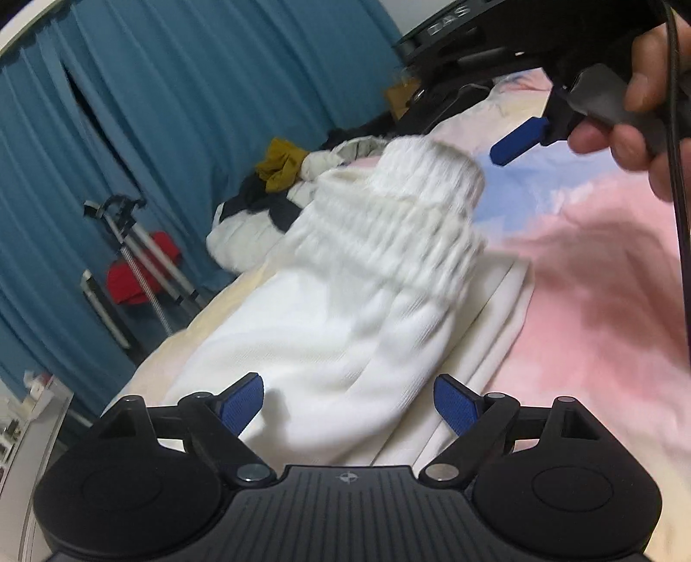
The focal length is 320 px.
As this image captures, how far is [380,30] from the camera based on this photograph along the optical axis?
1.510m

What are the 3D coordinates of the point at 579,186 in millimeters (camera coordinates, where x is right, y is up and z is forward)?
(265, 132, 281)

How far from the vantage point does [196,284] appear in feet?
4.893

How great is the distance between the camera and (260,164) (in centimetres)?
125.2

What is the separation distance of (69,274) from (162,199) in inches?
24.56

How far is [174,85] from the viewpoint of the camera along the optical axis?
3.812 feet

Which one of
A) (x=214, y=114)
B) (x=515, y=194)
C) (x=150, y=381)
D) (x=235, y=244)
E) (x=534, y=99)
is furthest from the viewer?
(x=214, y=114)

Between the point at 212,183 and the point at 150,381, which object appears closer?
the point at 150,381

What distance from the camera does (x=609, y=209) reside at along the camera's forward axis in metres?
0.230

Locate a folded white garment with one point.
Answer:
[488, 328]

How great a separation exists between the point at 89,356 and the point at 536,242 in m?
1.894

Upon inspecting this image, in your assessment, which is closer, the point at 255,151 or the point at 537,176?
the point at 537,176

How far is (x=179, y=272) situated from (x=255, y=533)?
4.637ft

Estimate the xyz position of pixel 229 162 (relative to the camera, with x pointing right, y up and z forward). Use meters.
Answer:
(-0.588, 0.696, 1.433)

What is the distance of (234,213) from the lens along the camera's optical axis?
4.234 feet

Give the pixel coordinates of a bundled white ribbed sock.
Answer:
[388,241]

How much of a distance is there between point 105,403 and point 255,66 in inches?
79.40

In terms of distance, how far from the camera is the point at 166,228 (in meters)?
1.378

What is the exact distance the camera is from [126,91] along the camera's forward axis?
1.045m
